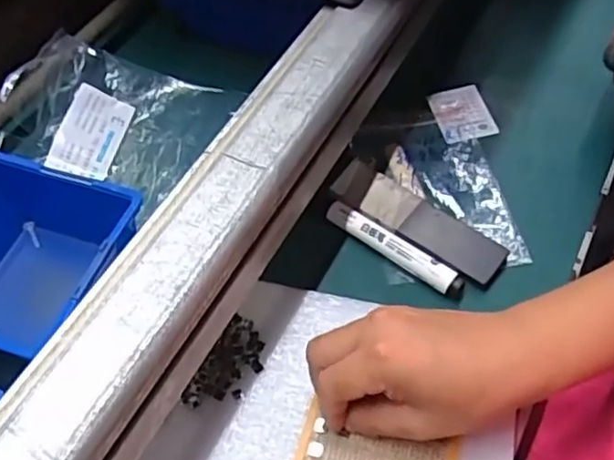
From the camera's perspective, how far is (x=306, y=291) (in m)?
0.42

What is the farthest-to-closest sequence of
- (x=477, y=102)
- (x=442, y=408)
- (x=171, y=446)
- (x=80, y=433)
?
1. (x=477, y=102)
2. (x=171, y=446)
3. (x=442, y=408)
4. (x=80, y=433)

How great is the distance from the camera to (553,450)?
42.1cm

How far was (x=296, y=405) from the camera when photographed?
0.38 m

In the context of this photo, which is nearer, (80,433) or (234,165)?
(80,433)

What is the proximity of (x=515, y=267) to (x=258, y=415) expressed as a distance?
195 millimetres

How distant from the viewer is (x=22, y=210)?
46.6 centimetres

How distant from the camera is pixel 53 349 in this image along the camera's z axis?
0.29m

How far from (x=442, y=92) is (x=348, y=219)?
0.510 feet

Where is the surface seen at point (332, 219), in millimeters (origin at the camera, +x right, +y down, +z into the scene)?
(18, -7, 454)

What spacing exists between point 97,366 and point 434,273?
8.83 inches

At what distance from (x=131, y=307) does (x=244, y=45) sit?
324 mm

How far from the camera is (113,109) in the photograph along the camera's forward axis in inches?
20.52

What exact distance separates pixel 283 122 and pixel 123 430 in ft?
0.59

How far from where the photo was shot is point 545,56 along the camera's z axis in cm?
61.7

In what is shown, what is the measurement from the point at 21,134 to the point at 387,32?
280mm

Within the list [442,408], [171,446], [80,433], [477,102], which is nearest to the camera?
[80,433]

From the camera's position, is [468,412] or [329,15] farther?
[329,15]

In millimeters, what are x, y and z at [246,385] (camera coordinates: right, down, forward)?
(-36, 93, 383)

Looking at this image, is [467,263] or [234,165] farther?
[467,263]

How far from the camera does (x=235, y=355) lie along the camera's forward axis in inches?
15.37

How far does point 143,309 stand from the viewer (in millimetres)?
295

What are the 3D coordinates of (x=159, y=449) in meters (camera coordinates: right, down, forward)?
(-0.083, 0.124, 0.365)
